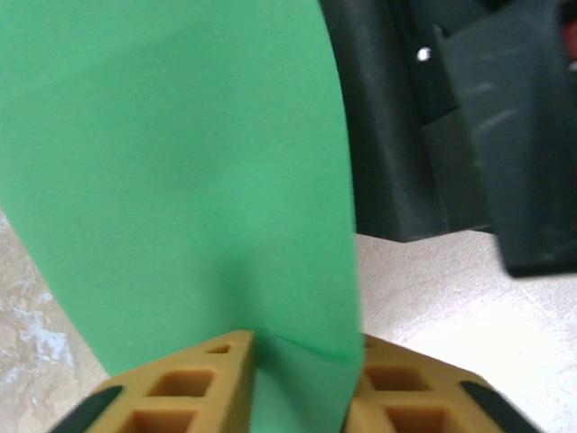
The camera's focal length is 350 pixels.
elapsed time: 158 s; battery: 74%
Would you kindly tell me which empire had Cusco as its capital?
Cusco was the capital of the Inca Empire.

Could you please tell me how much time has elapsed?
158 s

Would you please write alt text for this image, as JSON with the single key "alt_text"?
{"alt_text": "A green sheet by the tan fingers of a gripper, with a black object at the upper right."}

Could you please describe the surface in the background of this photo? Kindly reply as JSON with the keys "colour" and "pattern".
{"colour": "beige", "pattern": "mottled, stone-like"}

What's the camera's distance to the green paper near [181, 163] in cm?
The green paper near [181, 163] is at a depth of 9.5 cm.

Less than 27 cm between the lens and the point at [27, 405]?
Yes.

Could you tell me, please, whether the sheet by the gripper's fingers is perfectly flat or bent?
The sheet is bent, curving near the gripper's fingers.

